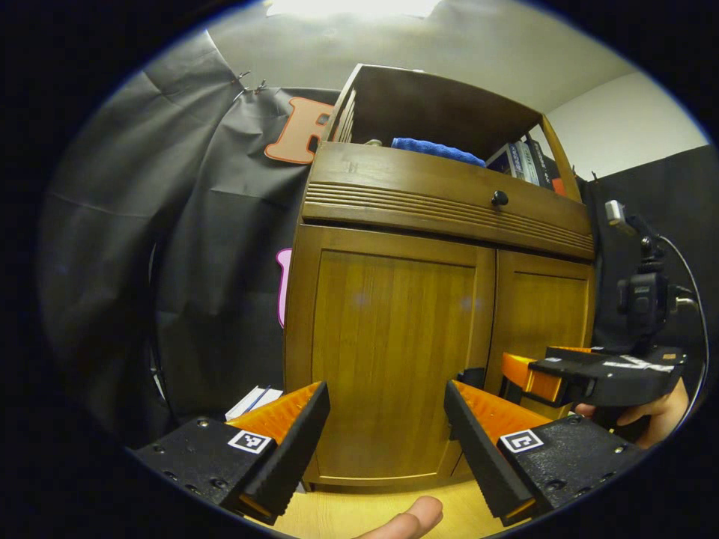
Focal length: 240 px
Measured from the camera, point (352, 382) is 0.261 meters away.
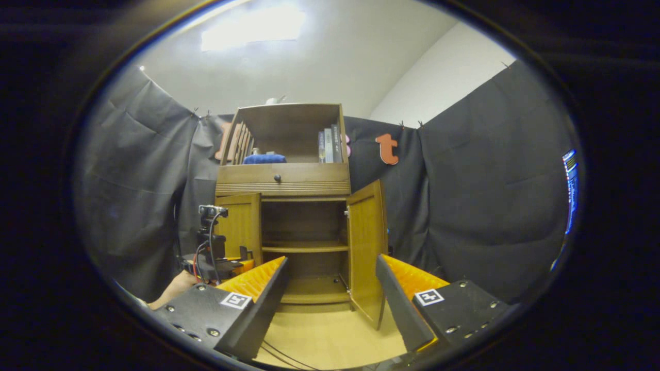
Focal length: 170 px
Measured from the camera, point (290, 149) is 1.109 meters away.
